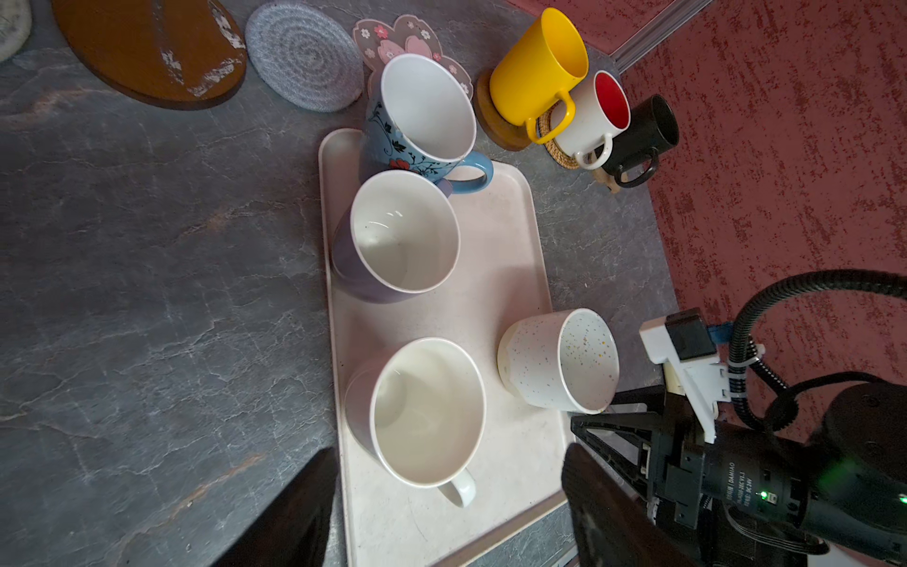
> Between the pale spiral coaster at (x=303, y=54) and the tray at (x=407, y=526), which sits farther from the robot's fingertips?
The pale spiral coaster
> fingertips to the left of the plain white cup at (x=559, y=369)?
Yes
> moving the gripper 3 inches forward: do the fingertips end up past the plain white cup?
No
